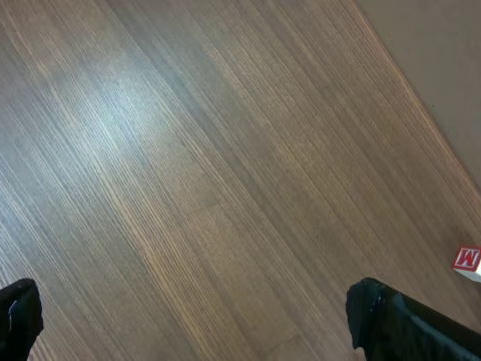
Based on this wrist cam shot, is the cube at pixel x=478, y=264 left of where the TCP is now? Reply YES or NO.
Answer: NO
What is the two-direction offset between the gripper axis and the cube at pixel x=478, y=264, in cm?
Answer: right 30.0cm, down 16.1cm
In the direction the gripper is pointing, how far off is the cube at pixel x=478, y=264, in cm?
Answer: 20.3cm
